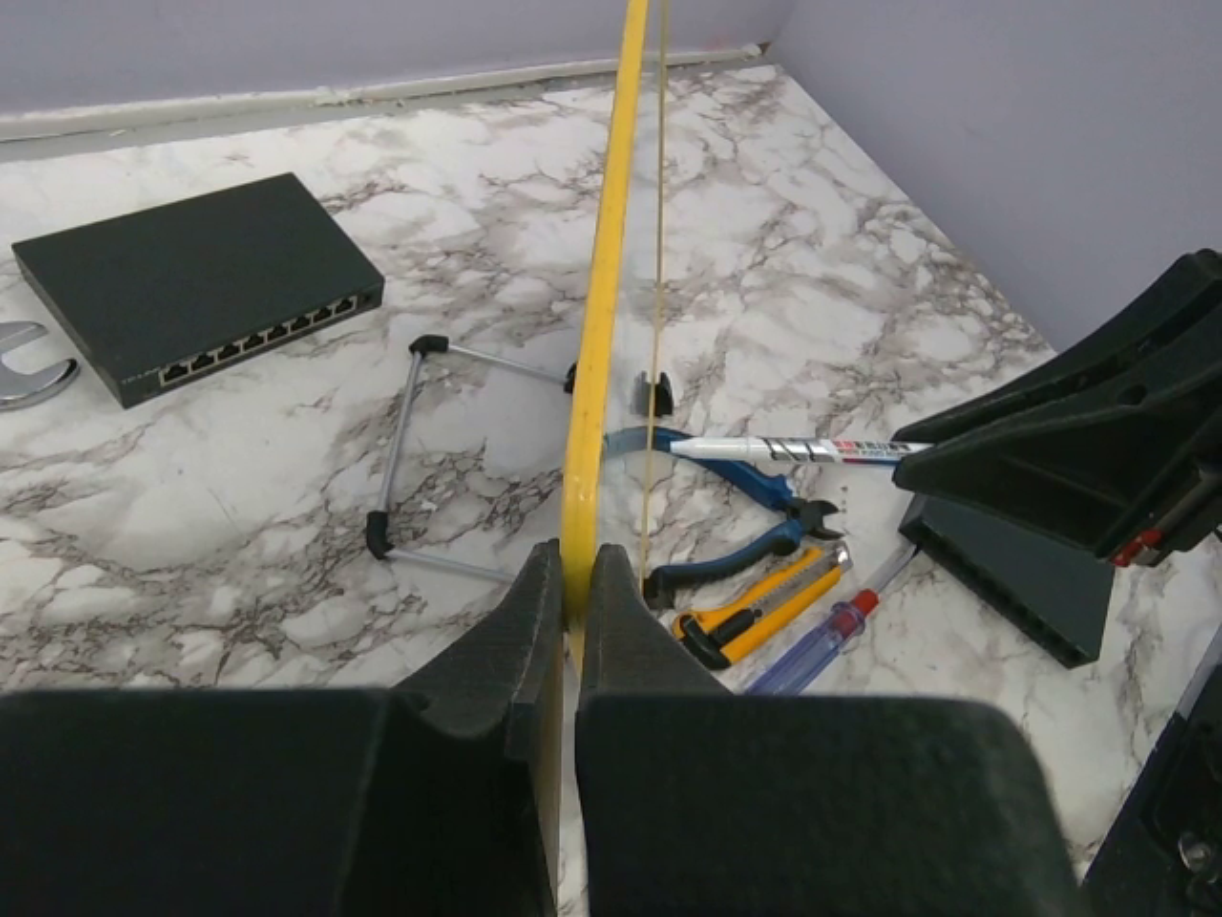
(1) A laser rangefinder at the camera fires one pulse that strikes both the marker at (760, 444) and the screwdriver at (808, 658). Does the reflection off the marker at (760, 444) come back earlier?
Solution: yes
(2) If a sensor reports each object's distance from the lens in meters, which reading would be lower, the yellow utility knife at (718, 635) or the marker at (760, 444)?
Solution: the marker
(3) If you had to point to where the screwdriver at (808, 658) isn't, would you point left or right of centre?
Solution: left
